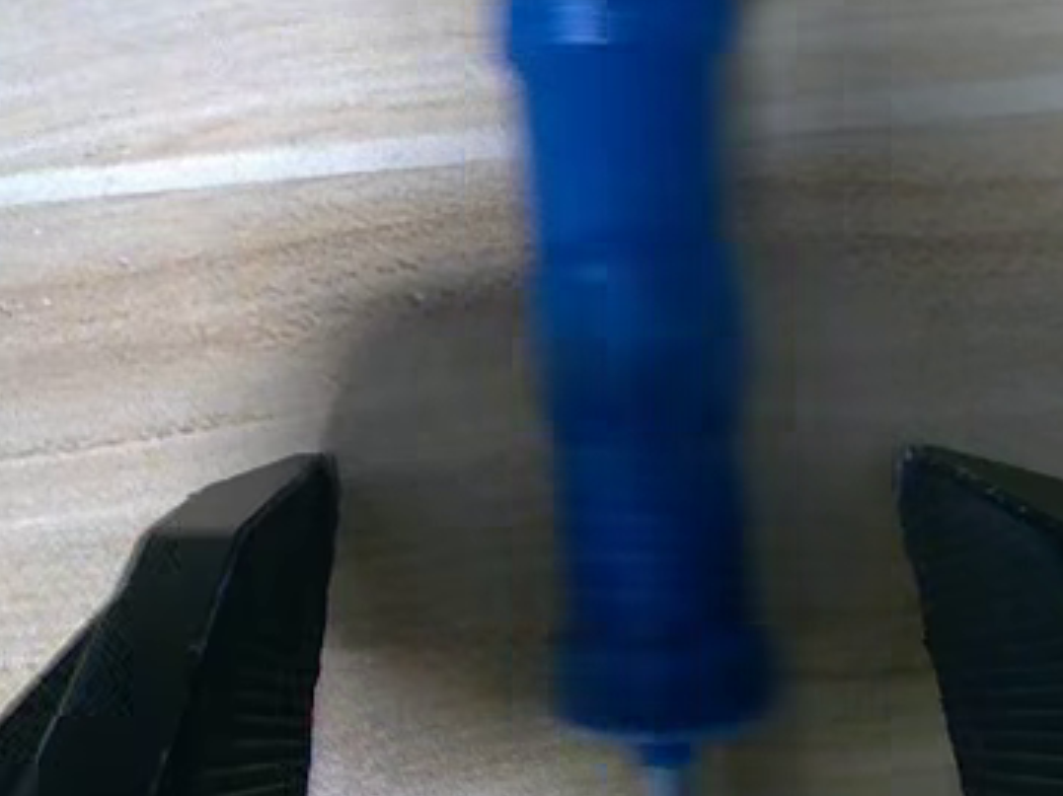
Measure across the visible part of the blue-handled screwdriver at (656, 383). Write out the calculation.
Actual size ≈ 1.6 cm
Opposite edges: (545, 390), (740, 379)
Size in the image = sqrt((740 - 545)^2 + (390 - 379)^2) = 195 px
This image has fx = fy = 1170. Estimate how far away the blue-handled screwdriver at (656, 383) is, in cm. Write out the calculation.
Depth = focal length * actual size / size in the image = 1170 * 1.6 / 195 = 9.6 cm
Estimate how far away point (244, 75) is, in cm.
11.1
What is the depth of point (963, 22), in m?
0.11
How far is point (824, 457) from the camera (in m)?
0.10
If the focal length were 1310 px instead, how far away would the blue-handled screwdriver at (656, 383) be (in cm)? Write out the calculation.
Depth = focal length * actual size / size in the image = 1310 * 1.6 / 195 = 10.7 cm
